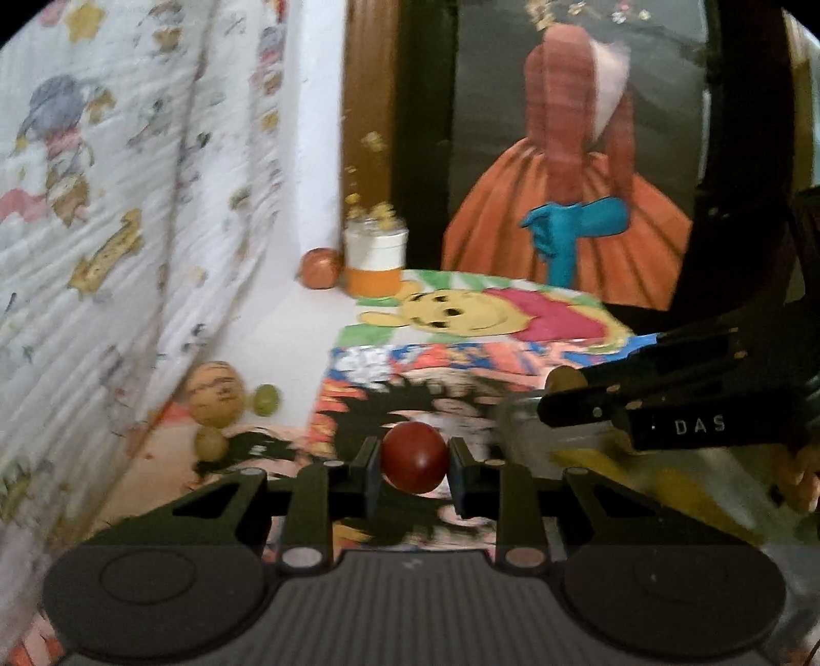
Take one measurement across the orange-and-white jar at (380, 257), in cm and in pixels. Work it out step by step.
Real size ≈ 8.3 cm
Opposite edges: (344, 258), (404, 257)
Size in the image = sqrt((404 - 344)^2 + (258 - 257)^2) = 60 px
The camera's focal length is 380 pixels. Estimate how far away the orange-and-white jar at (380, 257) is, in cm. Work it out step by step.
Distance = focal length * real size / size in the image = 380 * 8.3 / 60 = 52.6 cm
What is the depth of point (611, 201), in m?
0.707
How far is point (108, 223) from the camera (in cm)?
15.7
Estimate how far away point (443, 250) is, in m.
0.807
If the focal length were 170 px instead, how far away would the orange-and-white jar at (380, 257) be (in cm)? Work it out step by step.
Distance = focal length * real size / size in the image = 170 * 8.3 / 60 = 23.5 cm
